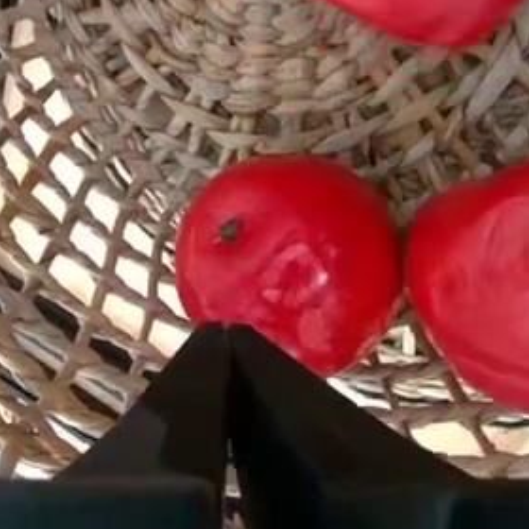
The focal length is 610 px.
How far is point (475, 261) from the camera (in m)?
0.164
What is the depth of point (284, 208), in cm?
19.1
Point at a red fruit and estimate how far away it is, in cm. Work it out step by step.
Location: (290, 259)
Edges: (187, 208), (397, 299)
Span in pixels = √((397 − 187)² + (299 − 208)²) = 229 px
Real span ≈ 7.5 cm
Depth = focal length × real span ÷ span in pixels = 610 × 7.5 ÷ 229 = 20.0 cm
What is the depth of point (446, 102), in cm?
20.7
